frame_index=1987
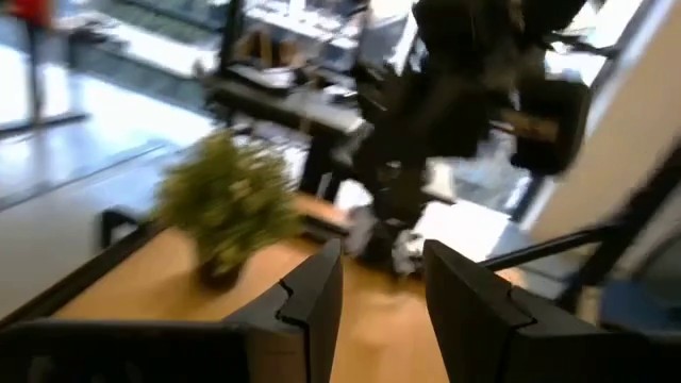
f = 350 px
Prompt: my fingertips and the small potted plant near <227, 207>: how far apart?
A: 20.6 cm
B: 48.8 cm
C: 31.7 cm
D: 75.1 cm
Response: C: 31.7 cm

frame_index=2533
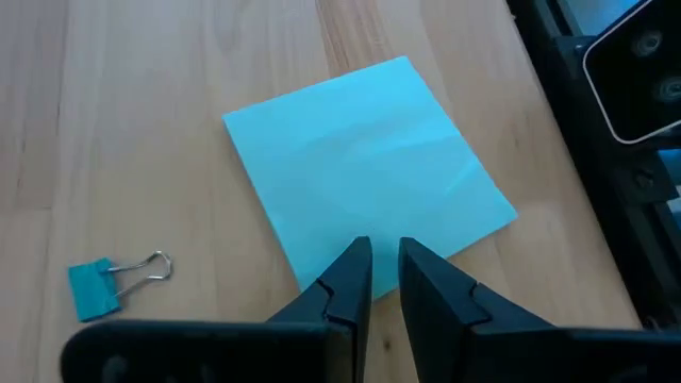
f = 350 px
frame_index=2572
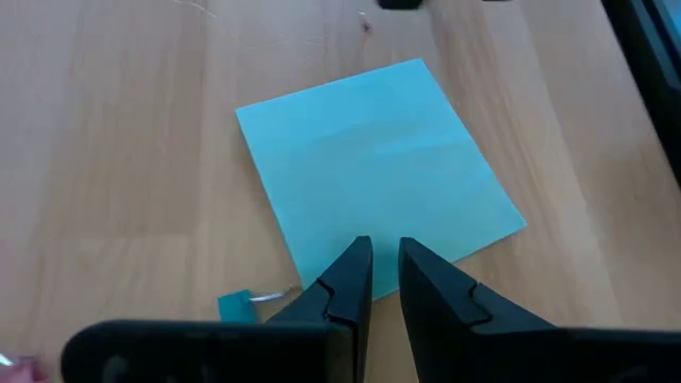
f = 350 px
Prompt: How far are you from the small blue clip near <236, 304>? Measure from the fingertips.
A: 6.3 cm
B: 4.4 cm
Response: B: 4.4 cm

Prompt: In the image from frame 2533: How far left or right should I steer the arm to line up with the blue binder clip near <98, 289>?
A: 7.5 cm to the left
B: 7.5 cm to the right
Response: A: 7.5 cm to the left

